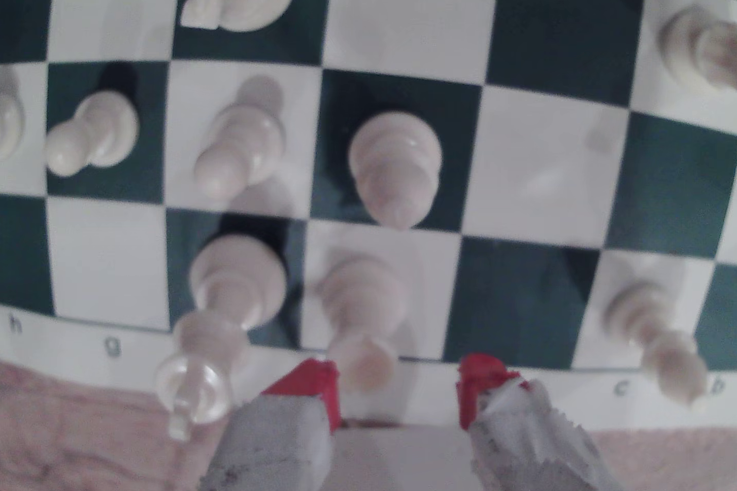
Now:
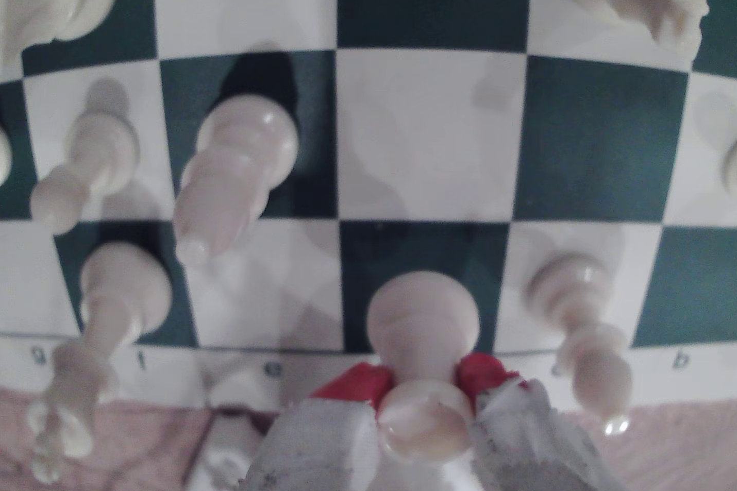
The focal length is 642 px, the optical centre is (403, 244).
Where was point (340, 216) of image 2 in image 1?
[463, 232]
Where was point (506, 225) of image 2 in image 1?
[598, 252]
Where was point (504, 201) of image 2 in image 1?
[600, 230]
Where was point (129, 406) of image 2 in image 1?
hidden
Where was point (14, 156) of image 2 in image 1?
[140, 135]
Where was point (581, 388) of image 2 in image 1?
[666, 381]
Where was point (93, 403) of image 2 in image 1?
[228, 372]
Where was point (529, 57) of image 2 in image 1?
[631, 112]
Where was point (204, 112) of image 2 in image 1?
[357, 122]
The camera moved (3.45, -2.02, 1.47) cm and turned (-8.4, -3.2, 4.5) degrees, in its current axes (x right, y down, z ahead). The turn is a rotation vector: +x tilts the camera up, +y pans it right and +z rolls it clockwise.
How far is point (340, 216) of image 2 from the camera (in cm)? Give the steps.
In image 1: (463, 232)
Lens distortion: small
With the camera's turn undone = (463, 232) rotated by (8.4, 3.2, -4.5) degrees = (496, 130)
Shift in x = 496 - 340 = 156 px
Pixels from centre = 496 - 403 = 93 px
Depth = (focal length × move right - pixels from centre × move ahead) / shift = (642 × 3.45 - 93 × 1.47) / 156 = (2214.9 - 136.71) / 156 = 2078.19 / 156 = 13.3 cm
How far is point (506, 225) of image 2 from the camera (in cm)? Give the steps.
In image 1: (598, 252)
Lens distortion: too large to triangulate
Depth ≈ 13.6 cm
